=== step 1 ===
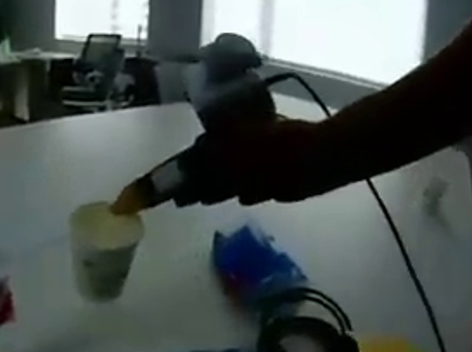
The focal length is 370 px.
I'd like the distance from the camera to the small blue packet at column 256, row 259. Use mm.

The small blue packet at column 256, row 259 lies at roughly 457 mm from the camera.

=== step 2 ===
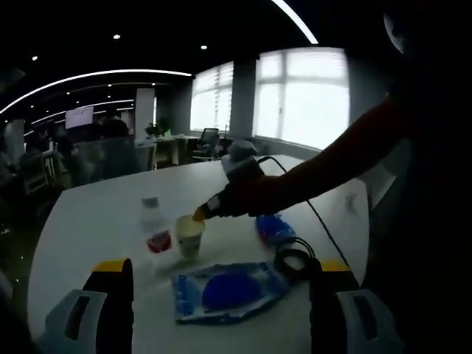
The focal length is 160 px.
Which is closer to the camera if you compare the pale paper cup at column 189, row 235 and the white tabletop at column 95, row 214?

The pale paper cup at column 189, row 235 and the white tabletop at column 95, row 214 differ in depth, and the closer of them is the pale paper cup.

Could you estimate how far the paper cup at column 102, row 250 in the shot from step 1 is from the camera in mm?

The paper cup at column 102, row 250 in the shot from step 1 sits 300 mm from the camera.

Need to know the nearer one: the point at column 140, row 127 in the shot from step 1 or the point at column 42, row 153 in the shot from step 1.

Of the two, the point at column 140, row 127 in the shot from step 1 and the point at column 42, row 153 in the shot from step 1, the one nearest the camera is the point at column 42, row 153 in the shot from step 1.

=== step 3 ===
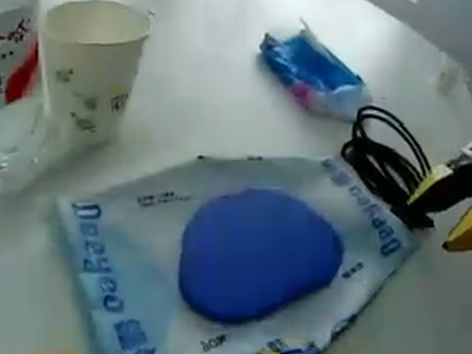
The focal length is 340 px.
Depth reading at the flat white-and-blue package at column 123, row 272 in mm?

The flat white-and-blue package at column 123, row 272 lies at roughly 157 mm from the camera.

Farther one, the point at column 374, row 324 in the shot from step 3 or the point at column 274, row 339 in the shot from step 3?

Between the point at column 374, row 324 in the shot from step 3 and the point at column 274, row 339 in the shot from step 3, the more distant from the lens is the point at column 374, row 324 in the shot from step 3.

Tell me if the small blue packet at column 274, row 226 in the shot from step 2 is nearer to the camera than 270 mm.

nope

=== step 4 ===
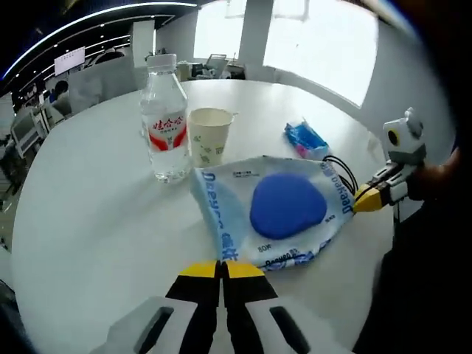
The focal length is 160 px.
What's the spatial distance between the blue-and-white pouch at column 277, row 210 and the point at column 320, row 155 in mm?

Measured in 3D, the distance from the blue-and-white pouch at column 277, row 210 to the point at column 320, row 155 is 249 mm.

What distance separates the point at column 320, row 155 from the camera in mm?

Seen from the camera, the point at column 320, row 155 lies at a depth of 308 mm.

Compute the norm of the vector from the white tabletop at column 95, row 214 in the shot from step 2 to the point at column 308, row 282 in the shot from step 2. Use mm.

The white tabletop at column 95, row 214 in the shot from step 2 and the point at column 308, row 282 in the shot from step 2 are 717 mm apart.

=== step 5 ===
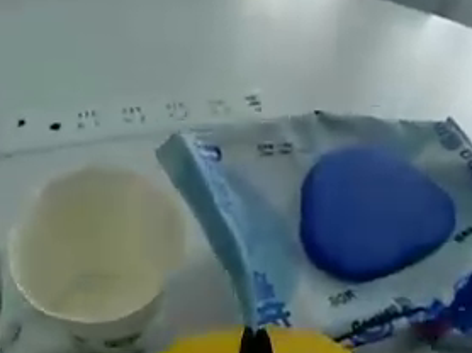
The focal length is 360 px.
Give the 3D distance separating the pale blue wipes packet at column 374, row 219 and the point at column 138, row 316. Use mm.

Going straight from the pale blue wipes packet at column 374, row 219 to the point at column 138, row 316 covers 112 mm.

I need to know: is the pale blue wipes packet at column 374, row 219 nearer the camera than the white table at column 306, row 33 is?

yep

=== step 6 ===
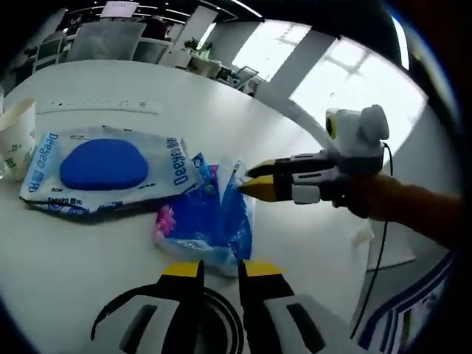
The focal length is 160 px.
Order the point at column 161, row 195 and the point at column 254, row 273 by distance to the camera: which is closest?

Between the point at column 161, row 195 and the point at column 254, row 273, the one that comes first in depth is the point at column 254, row 273.

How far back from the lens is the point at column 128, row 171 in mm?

In this image, the depth of the point at column 128, row 171 is roughly 150 mm.

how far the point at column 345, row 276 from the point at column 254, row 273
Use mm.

A straight line from the point at column 345, row 276 to the point at column 254, row 273 would be 314 mm long.

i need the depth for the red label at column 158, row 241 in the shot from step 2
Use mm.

The estimated depth of the red label at column 158, row 241 in the shot from step 2 from the camera is 268 mm.

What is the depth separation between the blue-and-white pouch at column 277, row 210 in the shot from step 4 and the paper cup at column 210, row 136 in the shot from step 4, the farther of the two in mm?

Relative to the blue-and-white pouch at column 277, row 210 in the shot from step 4, the paper cup at column 210, row 136 in the shot from step 4 is further back by 60 mm.

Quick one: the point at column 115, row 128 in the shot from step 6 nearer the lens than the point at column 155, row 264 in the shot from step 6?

nope

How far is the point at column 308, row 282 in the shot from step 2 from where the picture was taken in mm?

The point at column 308, row 282 in the shot from step 2 has a depth from the camera of 257 mm.

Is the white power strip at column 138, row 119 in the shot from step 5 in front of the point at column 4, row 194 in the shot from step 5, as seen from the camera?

nope

